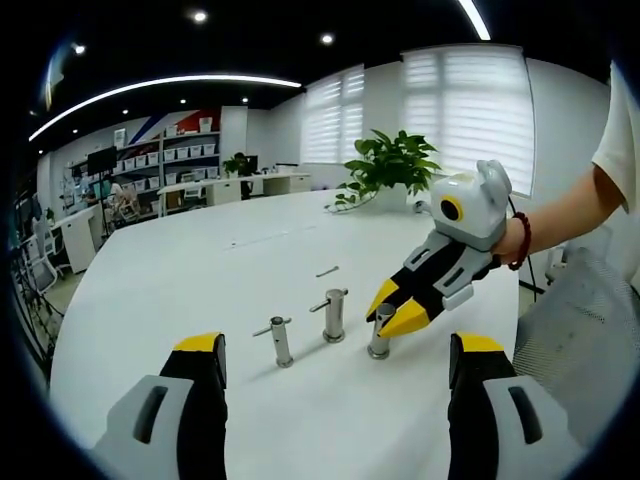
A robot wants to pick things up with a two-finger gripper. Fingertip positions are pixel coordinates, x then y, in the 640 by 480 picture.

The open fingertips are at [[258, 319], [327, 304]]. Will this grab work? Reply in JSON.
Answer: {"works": false, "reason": "slips"}

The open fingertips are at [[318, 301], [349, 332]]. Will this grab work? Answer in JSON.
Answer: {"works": true}

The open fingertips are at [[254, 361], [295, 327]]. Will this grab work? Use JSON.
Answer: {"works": true}

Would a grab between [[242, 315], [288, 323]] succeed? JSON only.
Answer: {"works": false, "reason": "misses"}

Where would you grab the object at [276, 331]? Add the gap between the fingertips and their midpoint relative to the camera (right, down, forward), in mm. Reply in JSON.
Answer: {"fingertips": [[252, 362], [297, 327]], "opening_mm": 64, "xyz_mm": [-56, 98, 183]}

